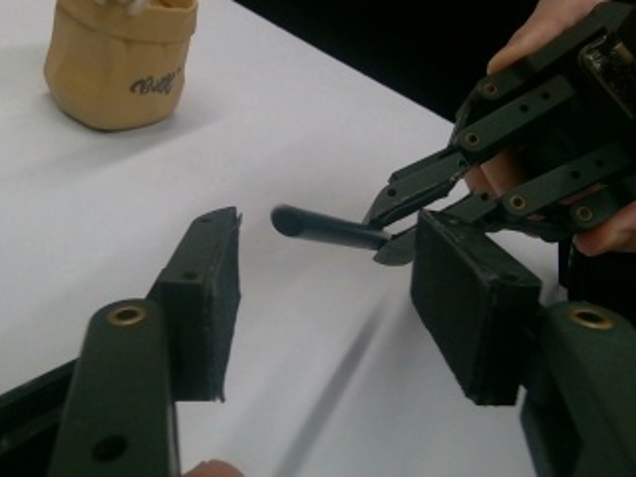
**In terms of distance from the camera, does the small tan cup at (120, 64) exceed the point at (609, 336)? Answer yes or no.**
yes

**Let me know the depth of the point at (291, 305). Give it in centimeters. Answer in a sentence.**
Along the camera's viewing axis, the point at (291, 305) is 22.0 cm out.

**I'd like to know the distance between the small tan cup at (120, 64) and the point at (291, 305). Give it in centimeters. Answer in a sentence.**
The small tan cup at (120, 64) and the point at (291, 305) are 16.4 cm apart.

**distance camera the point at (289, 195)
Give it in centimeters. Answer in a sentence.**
Along the camera's viewing axis, the point at (289, 195) is 28.7 cm out.

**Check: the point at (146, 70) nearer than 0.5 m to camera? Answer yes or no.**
yes

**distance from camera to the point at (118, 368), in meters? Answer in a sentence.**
The camera sees the point at (118, 368) at a depth of 0.058 m.

